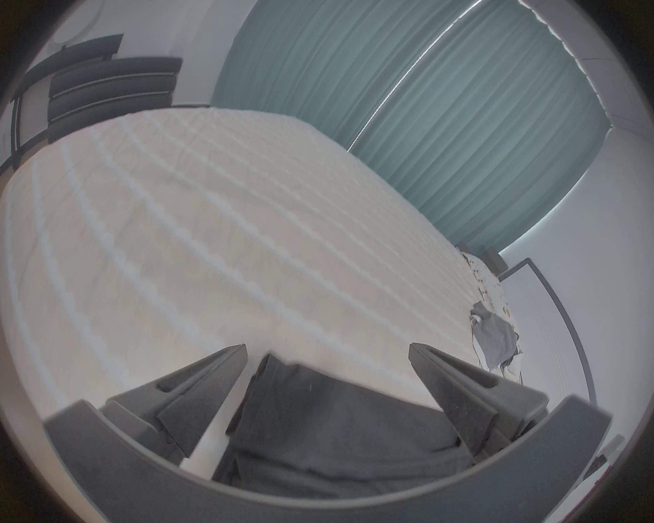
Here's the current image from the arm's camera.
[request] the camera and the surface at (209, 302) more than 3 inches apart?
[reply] yes
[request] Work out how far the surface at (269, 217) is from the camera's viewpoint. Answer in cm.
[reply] 27.8 centimeters
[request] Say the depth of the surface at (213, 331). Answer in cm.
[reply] 14.5 centimeters
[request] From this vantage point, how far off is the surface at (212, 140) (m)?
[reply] 0.327 meters
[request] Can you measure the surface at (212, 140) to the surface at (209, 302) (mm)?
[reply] 405 millimeters
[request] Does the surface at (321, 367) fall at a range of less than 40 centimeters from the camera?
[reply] yes
